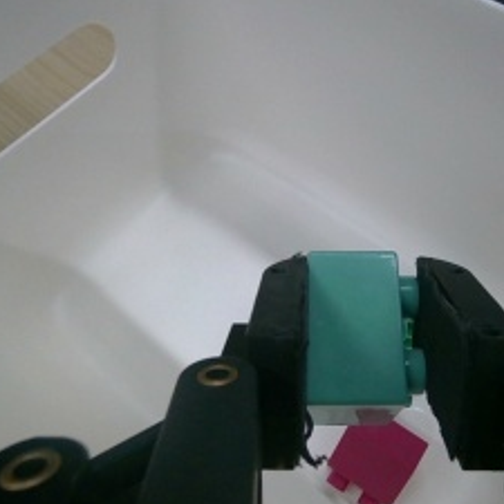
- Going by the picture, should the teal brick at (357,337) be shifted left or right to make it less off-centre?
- left
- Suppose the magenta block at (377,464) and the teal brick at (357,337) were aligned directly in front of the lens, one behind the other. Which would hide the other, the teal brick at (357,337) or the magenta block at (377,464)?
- the teal brick
